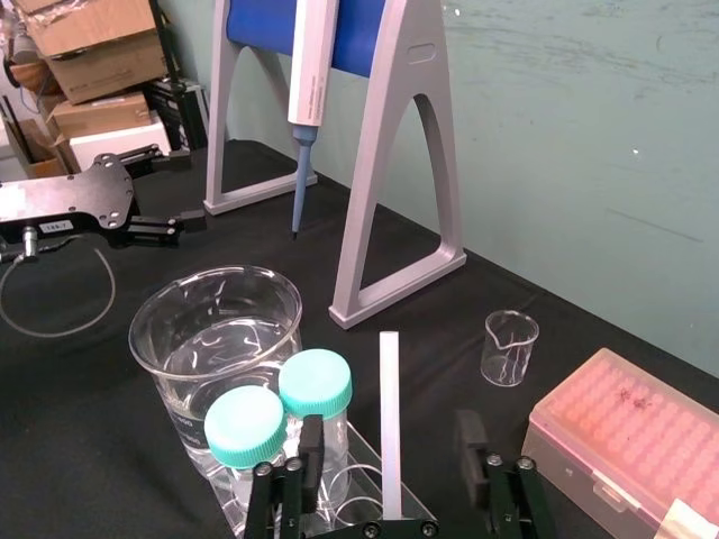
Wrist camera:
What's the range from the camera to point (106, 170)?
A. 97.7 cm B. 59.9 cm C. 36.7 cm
C
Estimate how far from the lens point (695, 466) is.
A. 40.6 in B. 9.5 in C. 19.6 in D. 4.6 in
B
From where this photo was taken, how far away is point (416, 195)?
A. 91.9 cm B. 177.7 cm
A
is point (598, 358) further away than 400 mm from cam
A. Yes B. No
B
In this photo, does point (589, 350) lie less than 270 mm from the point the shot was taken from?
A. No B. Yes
A
